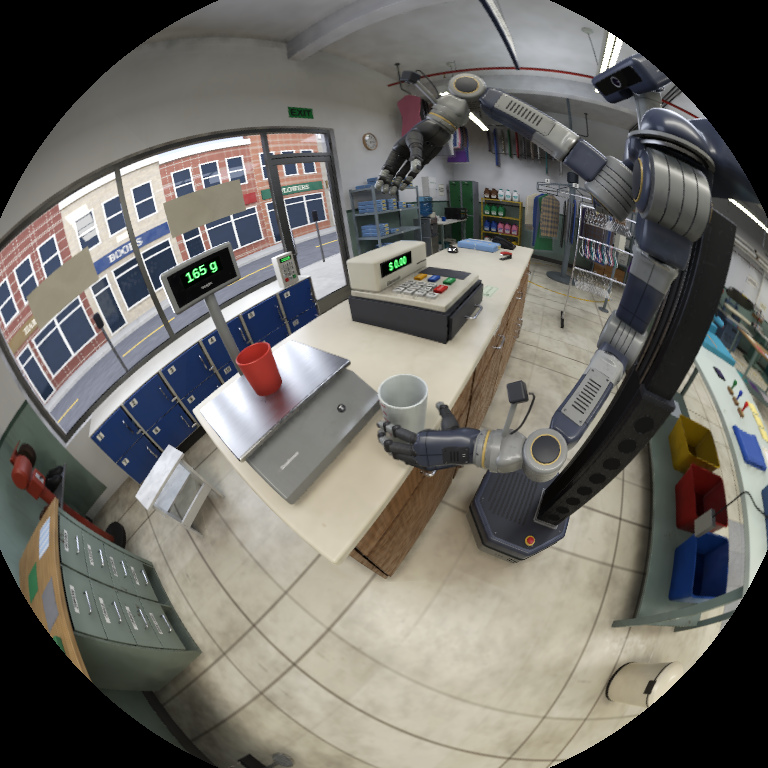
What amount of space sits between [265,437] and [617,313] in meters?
0.681

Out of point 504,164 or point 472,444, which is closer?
point 472,444

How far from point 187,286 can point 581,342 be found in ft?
10.540

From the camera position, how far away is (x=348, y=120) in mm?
2003

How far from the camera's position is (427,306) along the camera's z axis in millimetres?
715

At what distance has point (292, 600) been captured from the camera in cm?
88.2

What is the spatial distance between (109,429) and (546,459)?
2.292 metres

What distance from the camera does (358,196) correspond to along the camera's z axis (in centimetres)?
279.8

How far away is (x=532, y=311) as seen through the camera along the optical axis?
9.131 ft

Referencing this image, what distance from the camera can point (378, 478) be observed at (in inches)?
17.67

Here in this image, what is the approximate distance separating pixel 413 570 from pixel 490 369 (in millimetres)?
1048

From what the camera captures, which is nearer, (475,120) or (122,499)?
(122,499)

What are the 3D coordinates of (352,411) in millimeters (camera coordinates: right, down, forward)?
(-65, 57, 514)

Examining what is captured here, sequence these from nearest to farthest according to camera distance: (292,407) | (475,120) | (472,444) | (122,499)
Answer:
(472,444) → (292,407) → (122,499) → (475,120)

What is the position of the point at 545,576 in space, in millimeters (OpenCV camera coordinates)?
(813, 969, 818)

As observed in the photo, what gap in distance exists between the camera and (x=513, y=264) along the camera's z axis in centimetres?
140.8

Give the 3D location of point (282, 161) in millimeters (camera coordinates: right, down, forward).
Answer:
(-1098, -2407, 1812)

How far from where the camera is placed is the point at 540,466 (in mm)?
270

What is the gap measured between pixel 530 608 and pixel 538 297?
3.729m

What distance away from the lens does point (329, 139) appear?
6.739ft

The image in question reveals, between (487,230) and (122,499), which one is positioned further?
(487,230)

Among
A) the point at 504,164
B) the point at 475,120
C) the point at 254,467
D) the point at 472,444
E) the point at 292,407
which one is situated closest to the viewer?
the point at 472,444

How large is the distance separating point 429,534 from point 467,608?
453 mm
